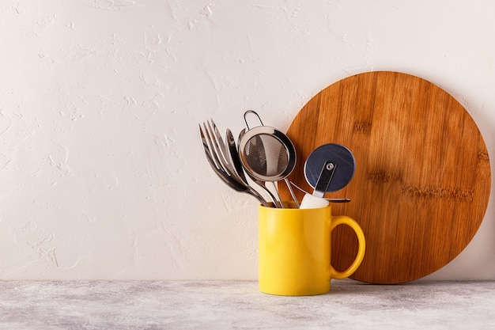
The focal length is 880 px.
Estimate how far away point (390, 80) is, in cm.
103.7
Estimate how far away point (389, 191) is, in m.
1.033
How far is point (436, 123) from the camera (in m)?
1.033
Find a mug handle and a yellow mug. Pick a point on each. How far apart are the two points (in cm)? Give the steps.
Mug handle: pixel (360, 247), depth: about 98.2 cm
Yellow mug: pixel (300, 250), depth: about 95.9 cm
Gap in the image plane: about 6.7 cm
Depth gap = 98.2 - 95.9 = 2.3 cm
Total distance = sqrt(gap in the image plane^2 + depth gap^2) = sqrt(6.7^2 + 2.3^2) = 7.1 cm
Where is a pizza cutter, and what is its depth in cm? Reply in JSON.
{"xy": [327, 172], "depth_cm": 98.7}
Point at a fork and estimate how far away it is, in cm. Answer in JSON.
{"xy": [234, 158], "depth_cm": 100.4}
